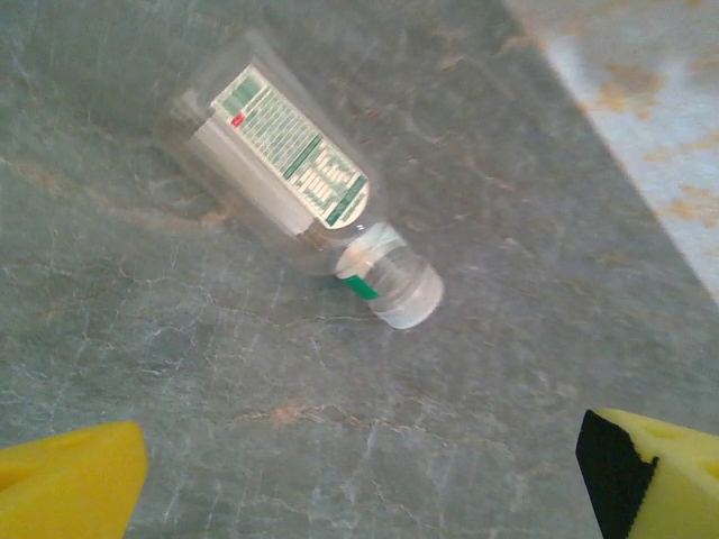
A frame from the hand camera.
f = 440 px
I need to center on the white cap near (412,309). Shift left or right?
right
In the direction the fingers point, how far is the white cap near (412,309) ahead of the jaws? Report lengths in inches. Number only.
5.2
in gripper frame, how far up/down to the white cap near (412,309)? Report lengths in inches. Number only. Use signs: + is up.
-1.9
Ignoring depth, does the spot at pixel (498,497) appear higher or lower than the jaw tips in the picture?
lower
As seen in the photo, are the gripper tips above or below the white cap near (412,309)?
below
